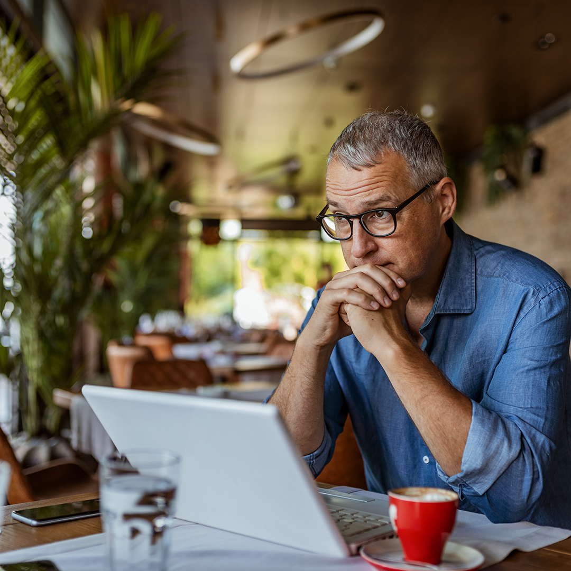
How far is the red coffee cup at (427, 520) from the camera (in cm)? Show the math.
Opposite edges: (423, 486), (423, 562)
Physical size across the line of sight ≈ 8.4 cm
Apparent size = 562 − 486 = 76 px
Focal length ≈ 610 px
Distance = focal length × physical size ÷ apparent size = 610 × 8.4 ÷ 76 = 67.4 cm
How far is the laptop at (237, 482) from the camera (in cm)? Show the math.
Opposite edges: (83, 389), (391, 533)
Physical size across the line of sight ≈ 40.2 cm
Apparent size = √((391 − 83)² + (533 − 389)²) = 340 px
Distance = focal length × physical size ÷ apparent size = 610 × 40.2 ÷ 340 = 72.1 cm
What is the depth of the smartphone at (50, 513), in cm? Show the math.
Opposite edges: (14, 519), (99, 506)
Physical size across the line of sight ≈ 12.8 cm
Apparent size = √((99 − 14)² + (519 − 506)²) = 86 px
Distance = focal length × physical size ÷ apparent size = 610 × 12.8 ÷ 86 = 90.8 cm
